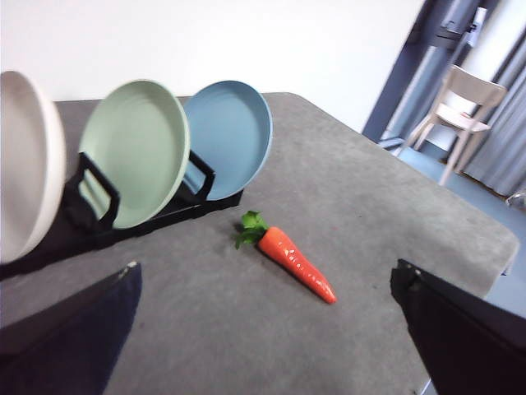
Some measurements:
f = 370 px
- Estimate how much forward motion is left before the fingertips draw even with the plate rack at (148, 221). A rough figure will do.
- The plate rack at (148, 221) is 36 cm ahead.
- How far across, left or right, is the green plate at (136, 151) from the jaws? A rough figure will do.
- About 19 cm to the left, I think.
- Which way is the plate rack at (148, 221) from the gripper, left or right?
- I'd say left.
- Tool tip moves 50 cm along its heading. Still short of the green plate at (136, 151) afterwards? Reply YES or NO.
- NO
